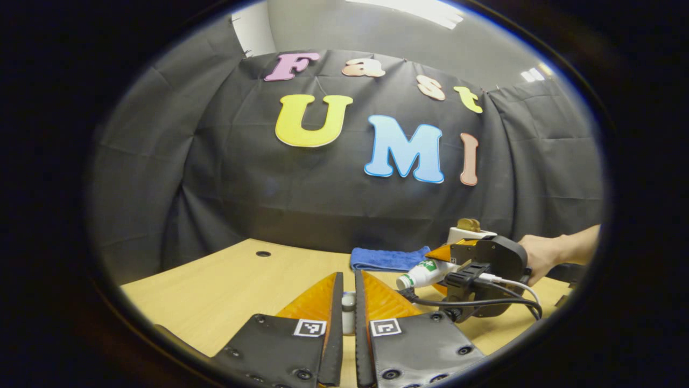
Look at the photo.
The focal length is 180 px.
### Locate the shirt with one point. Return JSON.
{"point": null}

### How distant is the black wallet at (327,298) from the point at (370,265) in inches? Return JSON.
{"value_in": null}

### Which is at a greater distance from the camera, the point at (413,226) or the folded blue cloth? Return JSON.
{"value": "point at (413,226)"}

